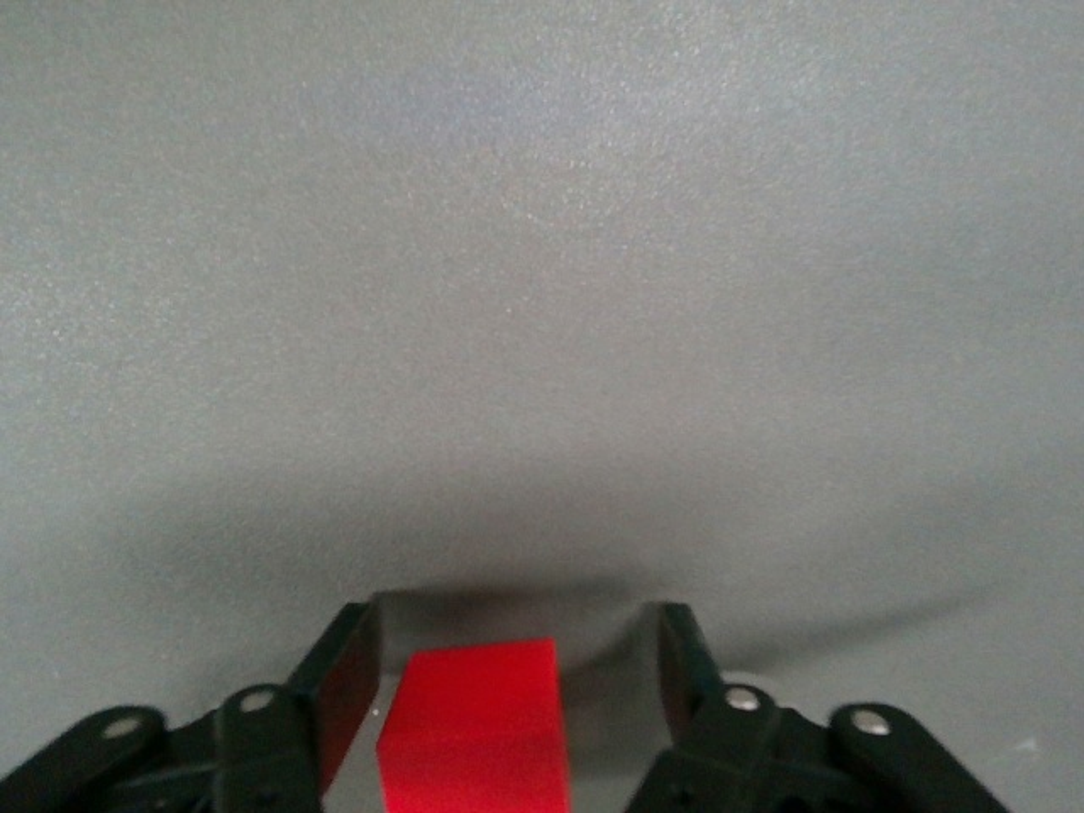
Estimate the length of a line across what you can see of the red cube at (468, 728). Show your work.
Actual size ≈ 3.4 cm
Opposite edges: (381, 731), (564, 725)
Size in the image = √((564 - 381)² + (731 - 725)²) = 183 px
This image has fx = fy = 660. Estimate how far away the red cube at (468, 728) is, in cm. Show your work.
Depth = focal length × actual size / size in the image = 660 × 3.4 / 183 = 12.3 cm
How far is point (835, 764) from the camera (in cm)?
10.1
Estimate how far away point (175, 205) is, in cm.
14.2
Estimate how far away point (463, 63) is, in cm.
14.0
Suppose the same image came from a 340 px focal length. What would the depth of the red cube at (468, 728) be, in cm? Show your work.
Depth = focal length × actual size / size in the image = 340 × 3.4 / 183 = 6.3 cm
